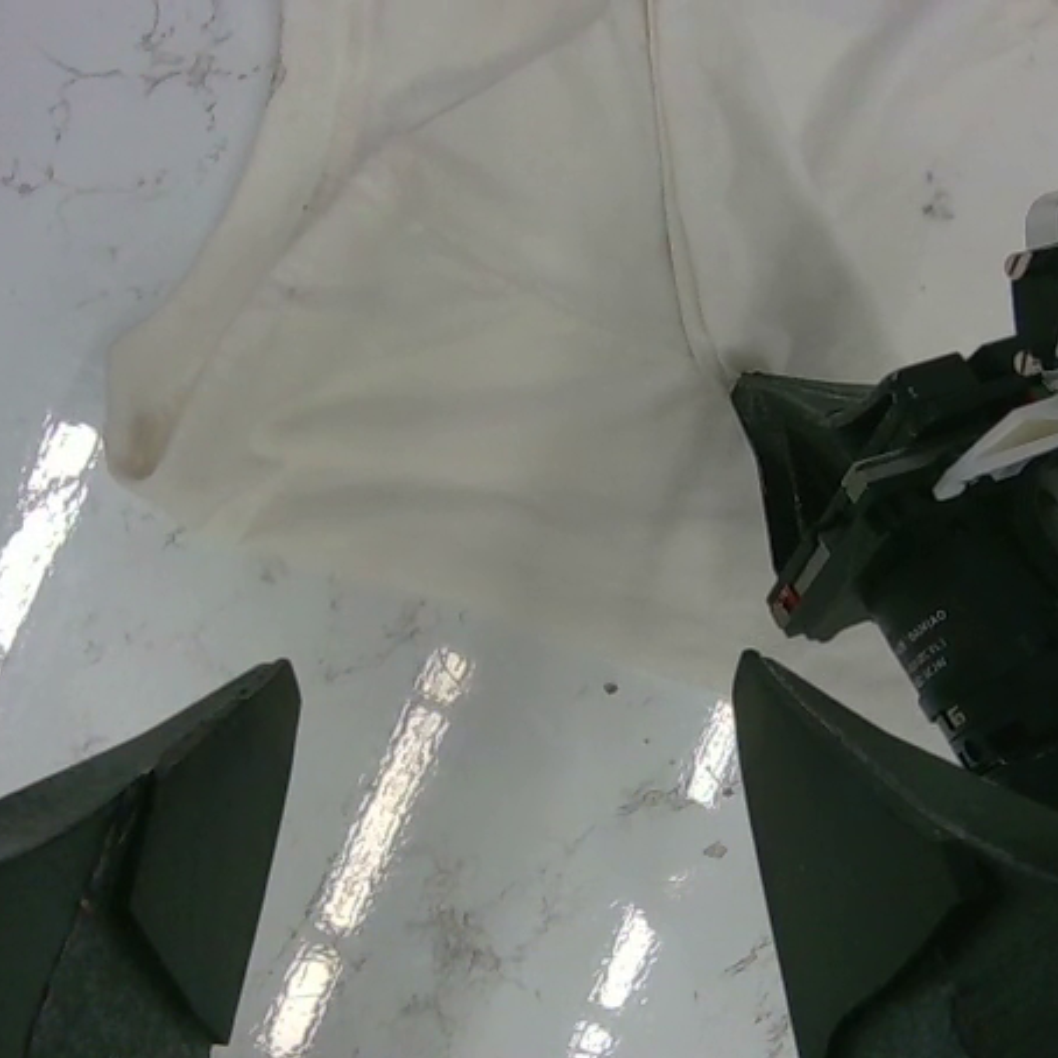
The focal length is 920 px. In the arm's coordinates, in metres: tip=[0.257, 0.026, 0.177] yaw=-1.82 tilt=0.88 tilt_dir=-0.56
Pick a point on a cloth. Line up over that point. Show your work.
Cloth: pixel (520, 227)
Going straight down, the gripper lands at: (340, 594)
Error right in the image ≈ 0.061 m
Error up in the image ≈ 0.125 m
Image right, in the arm's axes = (cos(yaw), sin(yaw)) = (cos(-1.82), sin(-1.82)) = (-0.247, -0.969)
Image up, in the arm's axes = (-sin(yaw), cos(yaw)) = (0.969, -0.247)
Move = error right × image right + error up × image up = 0.061 × (-0.247, -0.969) + 0.125 × (0.969, -0.247) = (0.106, -0.090) m
Goal = tip + move = (0.257, 0.026) + (0.106, -0.090) = (0.363, -0.064) m
Distance to move = √(0.106² + (-0.090)²) = 0.139 m
Lined up already (within 0.02 m)? 0.139 ≥ 0.02, so no
